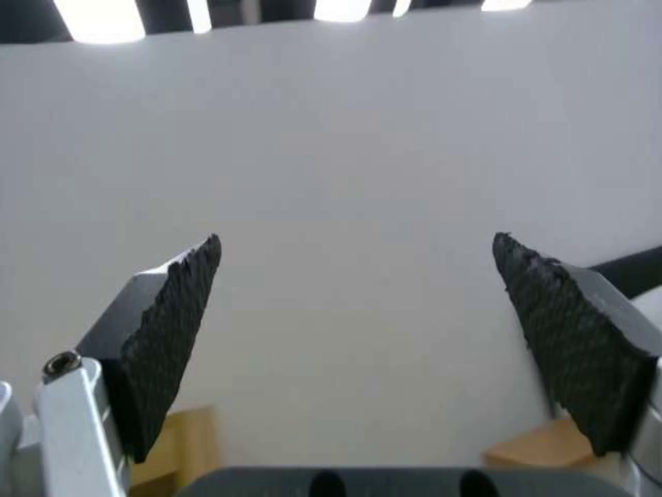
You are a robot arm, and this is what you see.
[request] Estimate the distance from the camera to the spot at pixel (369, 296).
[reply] 1.46 m
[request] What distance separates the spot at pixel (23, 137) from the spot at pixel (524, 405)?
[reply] 2.28 m
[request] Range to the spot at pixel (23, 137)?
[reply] 1.37 m
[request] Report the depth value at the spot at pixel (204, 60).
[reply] 1.57 m
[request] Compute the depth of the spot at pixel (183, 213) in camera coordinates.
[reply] 1.41 m
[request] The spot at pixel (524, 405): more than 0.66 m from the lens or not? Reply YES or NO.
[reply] YES
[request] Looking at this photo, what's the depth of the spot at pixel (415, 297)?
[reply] 1.48 m
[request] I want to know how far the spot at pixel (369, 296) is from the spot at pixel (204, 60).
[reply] 1.12 m
